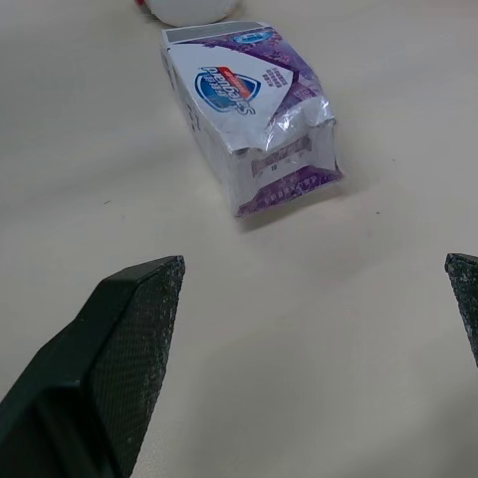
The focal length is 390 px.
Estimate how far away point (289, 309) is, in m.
0.136
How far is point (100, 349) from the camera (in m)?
0.060
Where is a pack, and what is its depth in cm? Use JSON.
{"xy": [251, 114], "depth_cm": 15.9}
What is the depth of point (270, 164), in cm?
15.4
